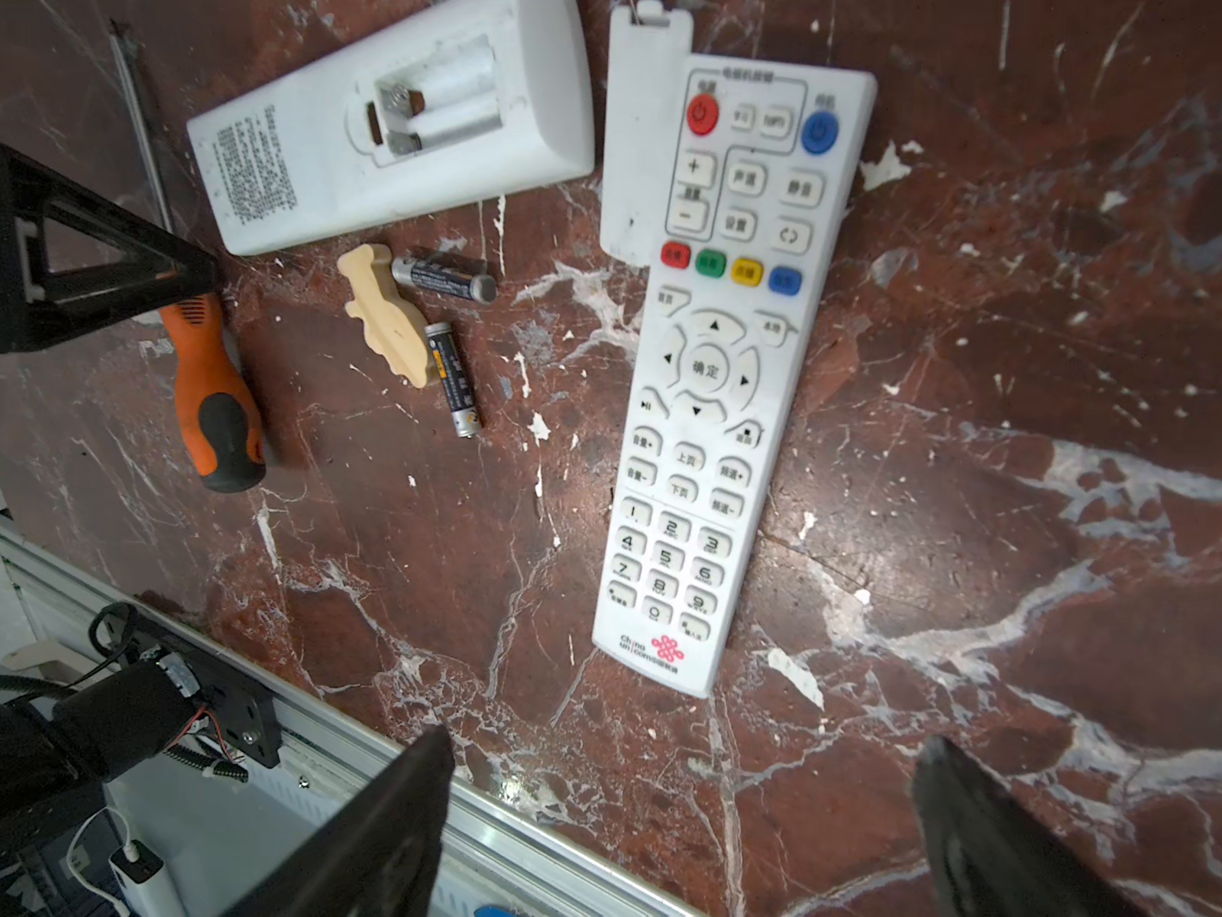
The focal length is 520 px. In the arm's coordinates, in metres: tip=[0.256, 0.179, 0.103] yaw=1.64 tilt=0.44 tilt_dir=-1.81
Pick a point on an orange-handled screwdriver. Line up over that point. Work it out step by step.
Orange-handled screwdriver: pixel (211, 388)
Where the gripper would land: (785, 528)
Error right in the image ≈ -0.280 m
Error up in the image ≈ 0.028 m
Image right, in the arm's axes = (cos(yaw), sin(yaw)) = (cos(1.64), sin(1.64)) = (-0.069, 0.998)
Image up, in the arm's axes = (-sin(yaw), cos(yaw)) = (-0.998, -0.069)
Move = error right · image right + error up · image up = -0.280 · (-0.069, 0.998) + 0.028 · (-0.998, -0.069) = (-0.009, -0.281) m
Target = tip + move = (0.256, 0.179) + (-0.009, -0.281) = (0.247, -0.102) m
Length of the move = √((-0.009)² + (-0.281)²) = 0.281 m
Lined up to begin with (within 0.02 m)? 0.281 ≥ 0.02, so no
